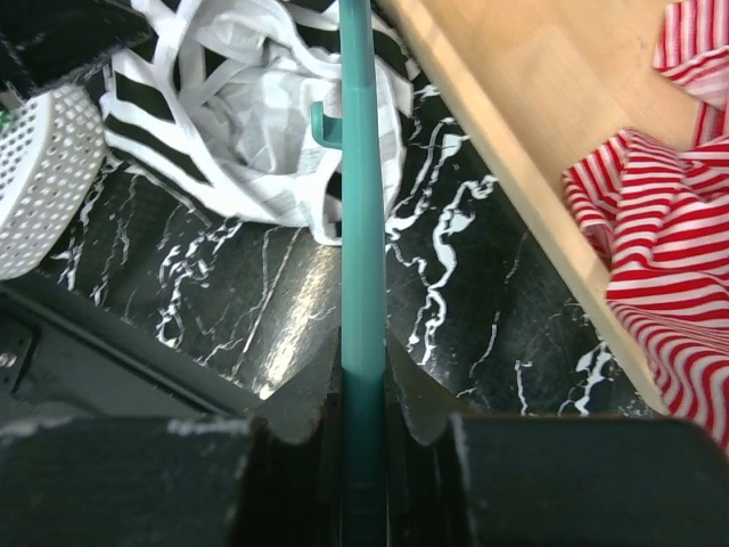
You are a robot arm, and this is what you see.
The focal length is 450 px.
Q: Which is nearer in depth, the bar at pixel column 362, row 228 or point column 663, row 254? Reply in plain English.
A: That would be the bar at pixel column 362, row 228.
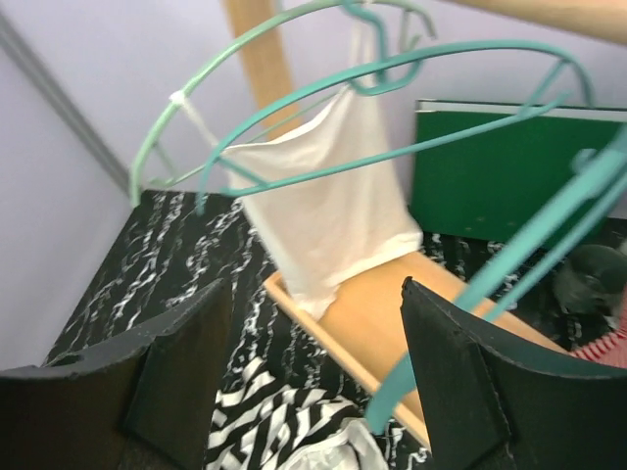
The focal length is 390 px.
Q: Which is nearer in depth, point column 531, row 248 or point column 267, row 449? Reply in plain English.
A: That would be point column 531, row 248.
